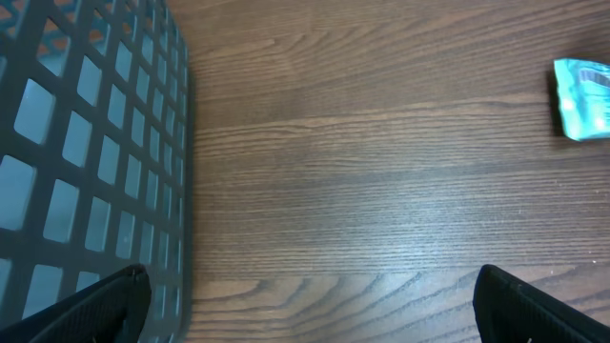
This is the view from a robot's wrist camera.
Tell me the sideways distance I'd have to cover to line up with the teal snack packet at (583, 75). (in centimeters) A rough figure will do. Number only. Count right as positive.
25
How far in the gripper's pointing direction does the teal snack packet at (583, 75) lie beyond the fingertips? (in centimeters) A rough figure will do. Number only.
21
